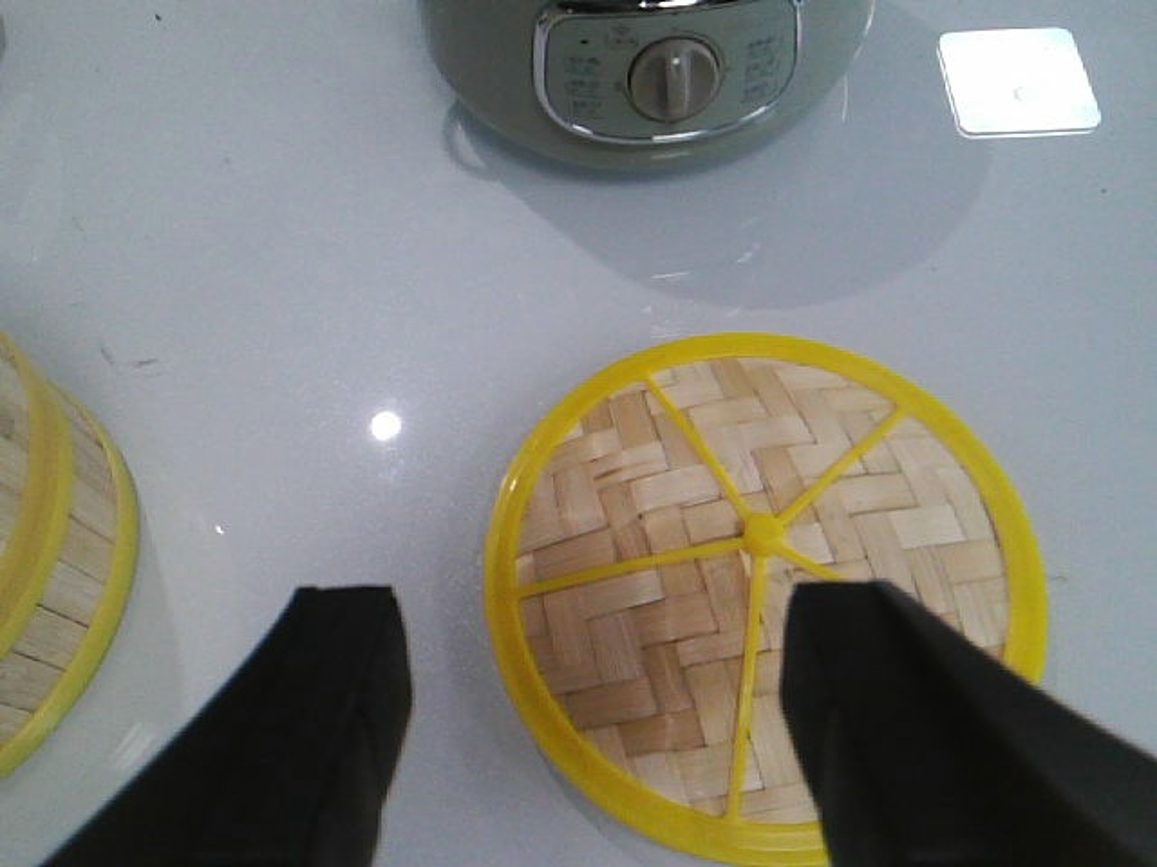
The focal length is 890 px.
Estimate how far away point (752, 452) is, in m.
0.365
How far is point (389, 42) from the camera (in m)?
0.550
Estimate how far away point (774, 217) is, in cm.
46.8
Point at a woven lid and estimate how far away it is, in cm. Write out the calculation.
Pixel: (720, 470)
Edges: (549, 757), (946, 411)
Apparent size = √((946 − 549)² + (757 − 411)²) = 527 px
Actual size ≈ 21.9 cm
Depth = focal length × actual size / apparent size = 890 × 21.9 / 527 = 37.0 cm
